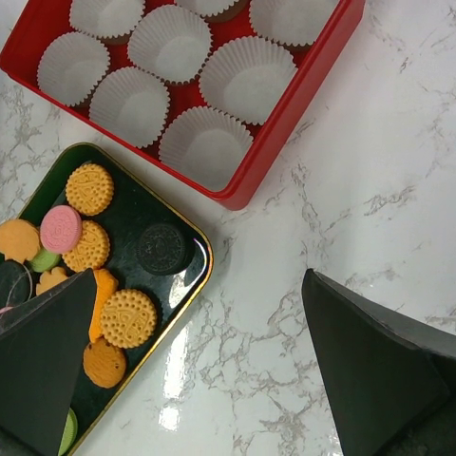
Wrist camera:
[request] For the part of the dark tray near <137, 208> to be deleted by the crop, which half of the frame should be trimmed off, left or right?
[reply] left
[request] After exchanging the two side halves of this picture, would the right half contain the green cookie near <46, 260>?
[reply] yes
